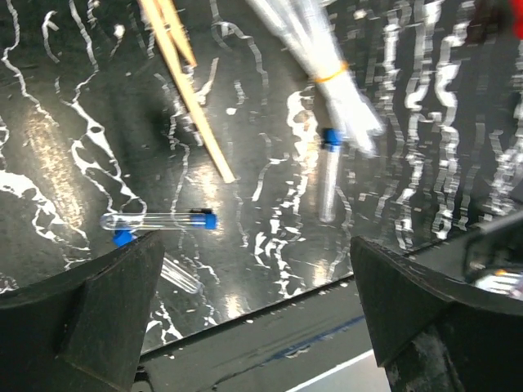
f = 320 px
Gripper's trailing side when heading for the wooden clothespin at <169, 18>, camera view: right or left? right
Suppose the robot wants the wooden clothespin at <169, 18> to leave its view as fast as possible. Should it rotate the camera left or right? right
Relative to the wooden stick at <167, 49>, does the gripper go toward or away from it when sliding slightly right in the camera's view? away from
